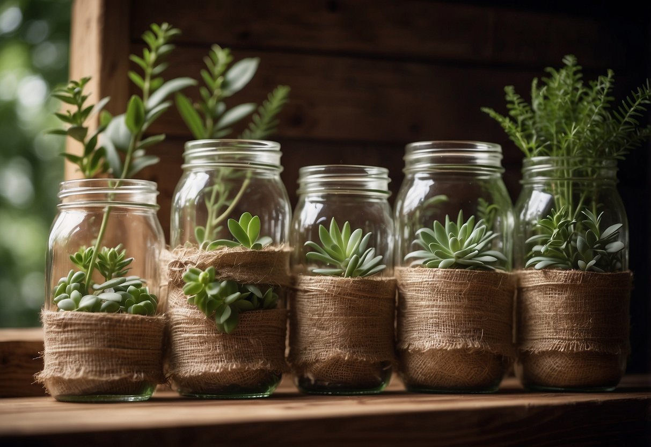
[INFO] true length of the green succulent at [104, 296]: 66 millimeters
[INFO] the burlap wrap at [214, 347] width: 78 millimeters
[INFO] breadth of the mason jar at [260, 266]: 77 millimeters
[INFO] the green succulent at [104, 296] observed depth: 601 millimeters
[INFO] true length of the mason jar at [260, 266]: 170 millimeters
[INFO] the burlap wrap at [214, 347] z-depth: 609 millimeters
